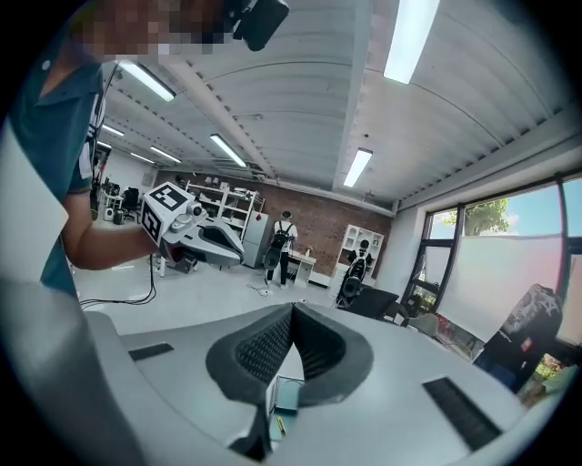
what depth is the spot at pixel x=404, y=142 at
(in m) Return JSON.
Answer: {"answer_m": 1.59}
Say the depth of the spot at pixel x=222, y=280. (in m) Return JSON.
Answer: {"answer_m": 2.77}
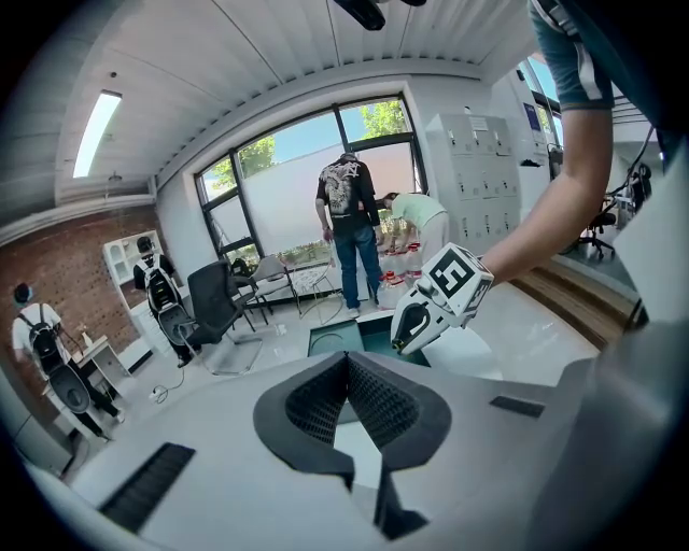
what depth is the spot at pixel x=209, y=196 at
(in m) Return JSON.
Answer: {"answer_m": 2.60}
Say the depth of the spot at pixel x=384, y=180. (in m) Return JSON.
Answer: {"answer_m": 2.38}
